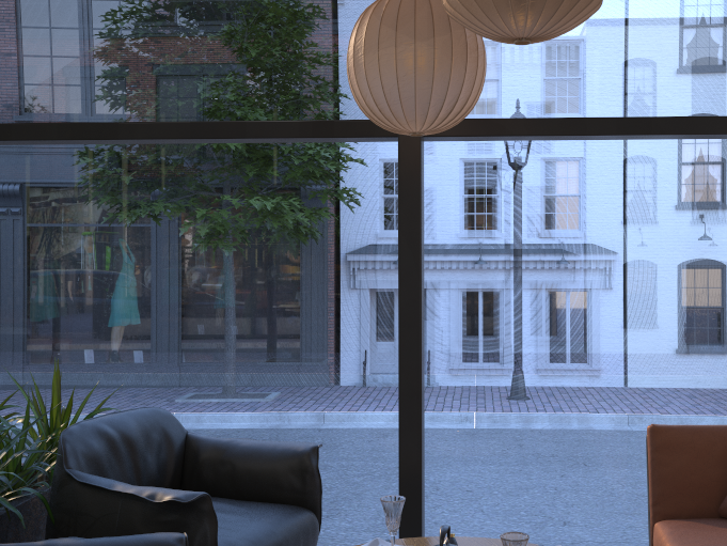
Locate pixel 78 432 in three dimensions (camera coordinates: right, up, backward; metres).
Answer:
(-1.05, -0.59, -3.58)

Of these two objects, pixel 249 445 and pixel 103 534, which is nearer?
pixel 103 534

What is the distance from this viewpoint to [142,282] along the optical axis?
14.4 ft

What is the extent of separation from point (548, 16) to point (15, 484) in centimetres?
255

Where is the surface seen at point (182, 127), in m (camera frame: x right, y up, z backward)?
(-0.79, 0.64, -4.21)

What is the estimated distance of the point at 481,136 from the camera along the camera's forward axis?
13.3 feet

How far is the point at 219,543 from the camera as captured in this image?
10.9 feet

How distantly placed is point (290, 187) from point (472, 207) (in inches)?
32.5

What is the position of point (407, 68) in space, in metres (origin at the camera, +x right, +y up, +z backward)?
(0.14, 0.64, -2.94)

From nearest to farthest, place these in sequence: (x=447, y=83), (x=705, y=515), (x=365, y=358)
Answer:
(x=447, y=83), (x=705, y=515), (x=365, y=358)

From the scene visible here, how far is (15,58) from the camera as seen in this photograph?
4462 millimetres

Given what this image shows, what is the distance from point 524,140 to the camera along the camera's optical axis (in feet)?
13.7

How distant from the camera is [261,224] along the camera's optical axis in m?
4.33

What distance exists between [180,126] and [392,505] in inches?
80.1

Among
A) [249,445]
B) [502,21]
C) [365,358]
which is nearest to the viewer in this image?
[502,21]

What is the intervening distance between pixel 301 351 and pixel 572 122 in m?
1.57

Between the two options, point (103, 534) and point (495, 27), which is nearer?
point (495, 27)

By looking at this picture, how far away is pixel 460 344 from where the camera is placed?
4227mm

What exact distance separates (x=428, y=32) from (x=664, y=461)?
6.63 feet

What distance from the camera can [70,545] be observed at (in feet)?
9.42

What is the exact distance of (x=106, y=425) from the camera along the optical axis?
3.73 meters

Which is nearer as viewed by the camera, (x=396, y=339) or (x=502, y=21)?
(x=502, y=21)

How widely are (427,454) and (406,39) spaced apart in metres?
2.04
